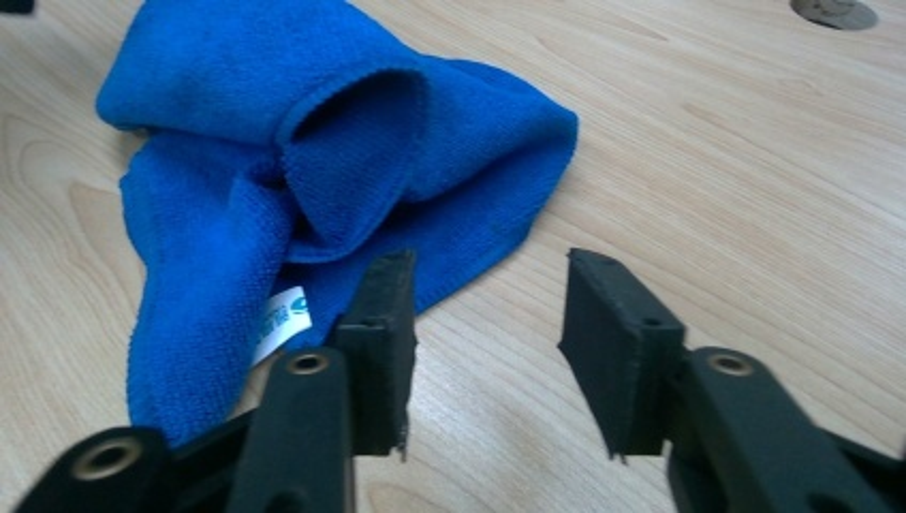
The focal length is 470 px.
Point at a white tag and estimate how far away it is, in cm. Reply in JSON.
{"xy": [285, 319], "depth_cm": 15.2}
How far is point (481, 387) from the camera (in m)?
0.147
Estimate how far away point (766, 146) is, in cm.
21.5
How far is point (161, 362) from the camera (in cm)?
12.8
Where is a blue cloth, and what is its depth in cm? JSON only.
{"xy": [345, 148], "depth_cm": 14.4}
